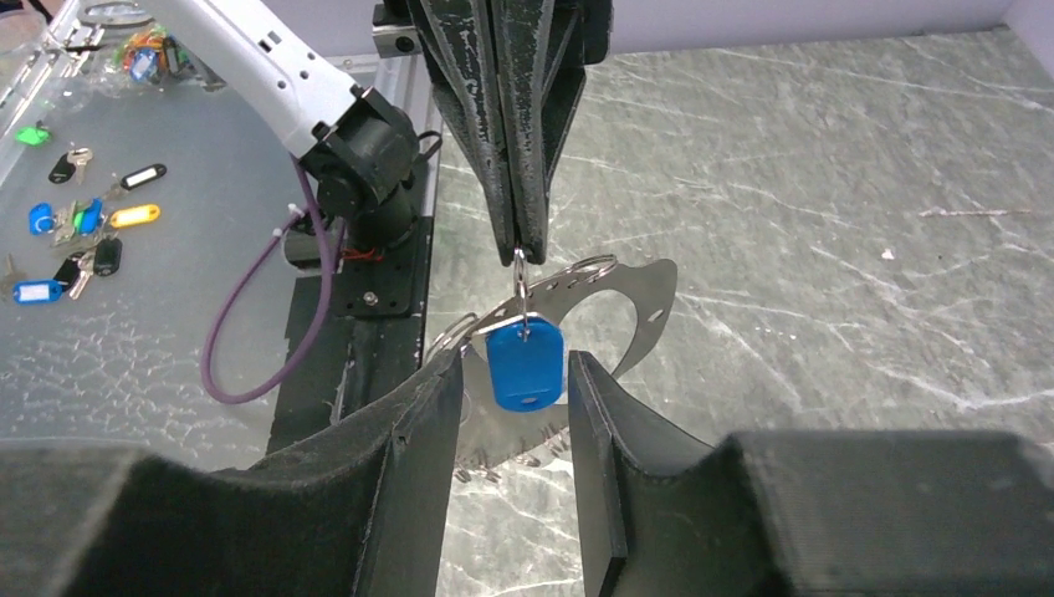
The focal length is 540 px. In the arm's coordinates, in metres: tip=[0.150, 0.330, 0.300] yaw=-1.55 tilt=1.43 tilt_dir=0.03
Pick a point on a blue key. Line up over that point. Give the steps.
Blue key: pixel (528, 361)
Going straight down, the gripper lands at: (515, 363)
Offset right in the image ~ 0.004 m
Offset up in the image ~ -0.001 m
Image right, in the arm's axes = (cos(yaw), sin(yaw)) = (cos(-1.55), sin(-1.55)) = (0.021, -1.000)
Image up, in the arm's axes = (-sin(yaw), cos(yaw)) = (1.000, 0.021)
Move = offset right * image right + offset up * image up = 0.004 * (0.021, -1.000) + (-0.001) * (1.000, 0.021) = (-0.001, -0.004) m
Target = tip + move = (0.150, 0.330) + (-0.001, -0.004) = (0.149, 0.326) m
Distance to move = sqrt((-0.001)**2 + (-0.004)**2) = 0.004 m
Already lined up (within 0.02 m)? 0.004 < 0.02, so yes
